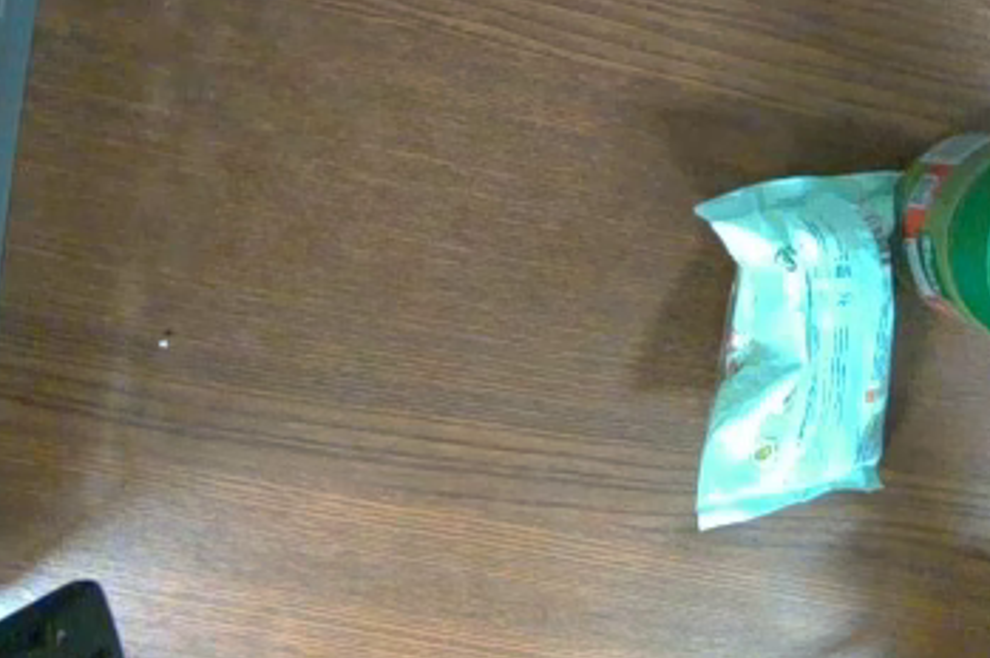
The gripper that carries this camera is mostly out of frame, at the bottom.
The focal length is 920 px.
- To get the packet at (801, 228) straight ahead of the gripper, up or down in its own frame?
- down
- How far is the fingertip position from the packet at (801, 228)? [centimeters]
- 22.2 cm
